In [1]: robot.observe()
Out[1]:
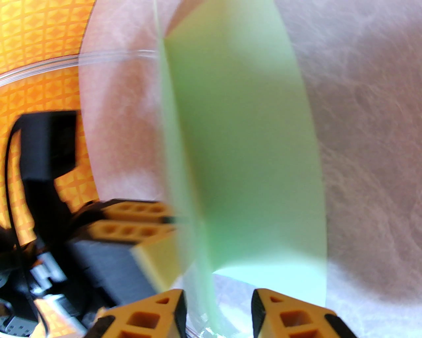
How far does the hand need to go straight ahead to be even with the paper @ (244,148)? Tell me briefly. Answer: That'd be 0.055 m.
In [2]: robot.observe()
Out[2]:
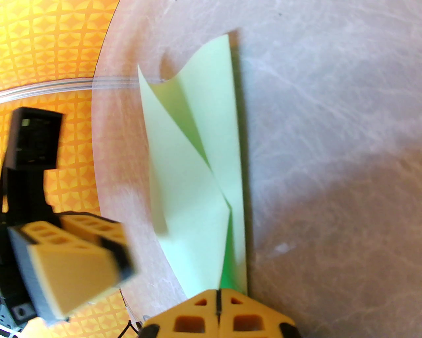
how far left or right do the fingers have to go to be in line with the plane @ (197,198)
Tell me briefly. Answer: Should be 0.010 m to the left.
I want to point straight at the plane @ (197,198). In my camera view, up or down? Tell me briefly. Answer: Up, in its own frame.
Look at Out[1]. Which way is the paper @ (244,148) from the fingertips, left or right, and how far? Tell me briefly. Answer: 0.014 m to the right, roughly.
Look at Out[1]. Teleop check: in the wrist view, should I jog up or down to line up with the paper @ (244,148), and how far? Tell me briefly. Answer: Move 0.047 m up.
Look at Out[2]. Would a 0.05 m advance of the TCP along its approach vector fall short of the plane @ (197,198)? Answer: no
